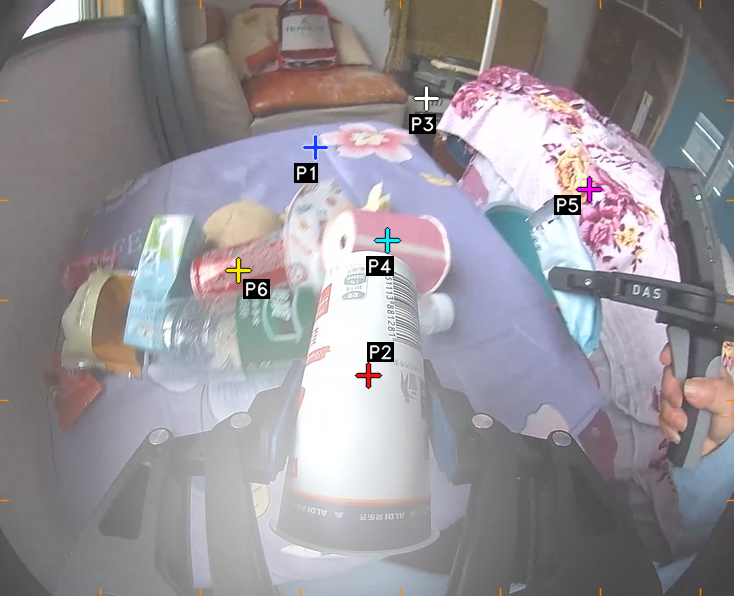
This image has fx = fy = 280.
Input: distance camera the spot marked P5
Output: It's 15.1 inches away.
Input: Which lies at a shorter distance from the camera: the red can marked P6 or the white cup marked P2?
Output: The white cup is in front.
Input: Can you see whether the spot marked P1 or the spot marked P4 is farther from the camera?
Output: the spot marked P1
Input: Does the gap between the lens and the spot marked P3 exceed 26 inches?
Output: yes
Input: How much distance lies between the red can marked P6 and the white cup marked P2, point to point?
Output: It's about 6.3 inches.
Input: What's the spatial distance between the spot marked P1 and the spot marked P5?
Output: Estimated: 20.5 inches.
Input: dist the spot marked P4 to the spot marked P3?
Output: Roughly 57.4 inches in a straight line.
